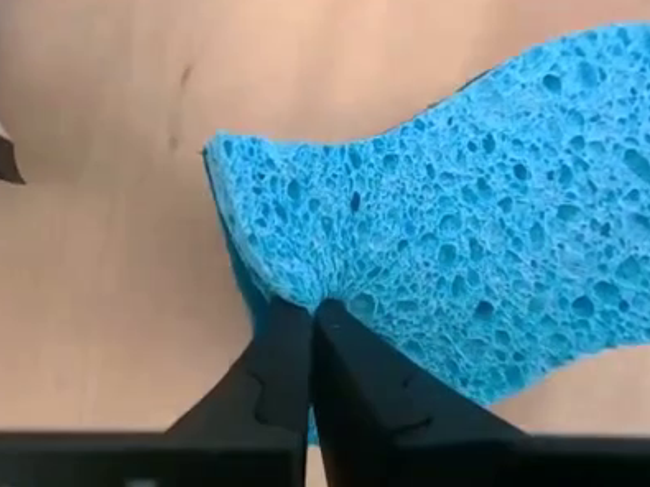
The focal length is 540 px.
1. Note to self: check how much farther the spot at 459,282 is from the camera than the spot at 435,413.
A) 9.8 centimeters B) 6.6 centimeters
B)
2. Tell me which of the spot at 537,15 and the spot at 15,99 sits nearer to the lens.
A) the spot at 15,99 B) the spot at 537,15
A)
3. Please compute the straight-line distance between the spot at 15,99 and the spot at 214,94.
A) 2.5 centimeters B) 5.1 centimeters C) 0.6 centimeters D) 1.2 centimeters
B)
